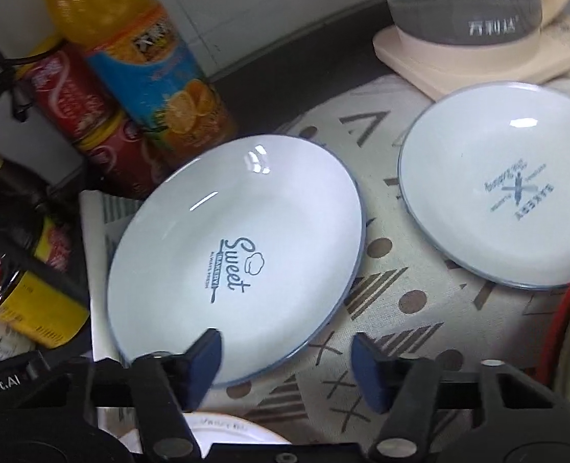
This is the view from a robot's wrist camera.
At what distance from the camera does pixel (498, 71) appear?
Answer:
25.8 cm
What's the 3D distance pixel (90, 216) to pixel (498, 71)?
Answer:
36.3 cm
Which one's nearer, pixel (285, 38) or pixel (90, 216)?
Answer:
pixel (90, 216)
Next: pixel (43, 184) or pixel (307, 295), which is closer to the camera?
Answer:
pixel (307, 295)
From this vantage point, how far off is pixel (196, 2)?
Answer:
32.3 cm
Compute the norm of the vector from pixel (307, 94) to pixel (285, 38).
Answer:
8.0 cm
